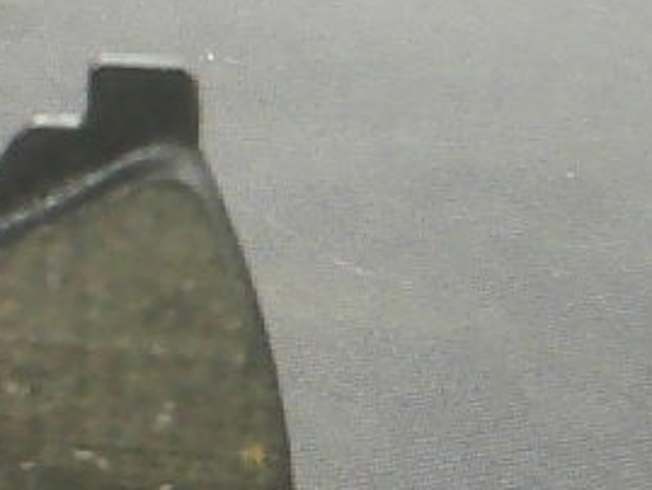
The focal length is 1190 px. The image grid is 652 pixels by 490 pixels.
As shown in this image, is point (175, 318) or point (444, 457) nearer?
point (175, 318)

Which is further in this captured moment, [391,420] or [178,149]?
[391,420]

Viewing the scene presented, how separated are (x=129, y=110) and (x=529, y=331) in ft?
1.330

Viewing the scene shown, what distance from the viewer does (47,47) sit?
1.844ft

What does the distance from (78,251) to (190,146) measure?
15mm

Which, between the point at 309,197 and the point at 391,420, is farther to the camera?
the point at 309,197

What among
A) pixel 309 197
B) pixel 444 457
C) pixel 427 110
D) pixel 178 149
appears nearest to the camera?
pixel 178 149

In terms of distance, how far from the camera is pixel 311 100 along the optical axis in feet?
1.917

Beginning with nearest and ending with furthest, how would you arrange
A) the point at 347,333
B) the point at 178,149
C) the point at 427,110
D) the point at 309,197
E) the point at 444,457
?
the point at 178,149 < the point at 444,457 < the point at 347,333 < the point at 309,197 < the point at 427,110

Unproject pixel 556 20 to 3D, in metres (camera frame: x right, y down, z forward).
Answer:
(0.125, -0.124, 0.704)

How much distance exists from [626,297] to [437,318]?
0.300 ft

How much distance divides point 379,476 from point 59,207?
1.073 ft

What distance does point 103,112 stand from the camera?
11.2 cm

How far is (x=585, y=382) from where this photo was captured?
1.603 ft

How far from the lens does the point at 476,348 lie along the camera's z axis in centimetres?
48.6

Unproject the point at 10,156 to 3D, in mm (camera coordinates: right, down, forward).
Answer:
(-31, -9, 116)

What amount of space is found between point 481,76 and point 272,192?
0.164 m

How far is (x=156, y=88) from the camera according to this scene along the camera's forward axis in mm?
112

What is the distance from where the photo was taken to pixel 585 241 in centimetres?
55.5

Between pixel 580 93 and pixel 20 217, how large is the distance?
1.853 ft

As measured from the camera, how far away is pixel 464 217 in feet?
1.794

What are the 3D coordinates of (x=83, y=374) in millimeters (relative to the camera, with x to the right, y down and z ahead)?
(-23, 12, 112)

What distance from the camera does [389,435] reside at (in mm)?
440
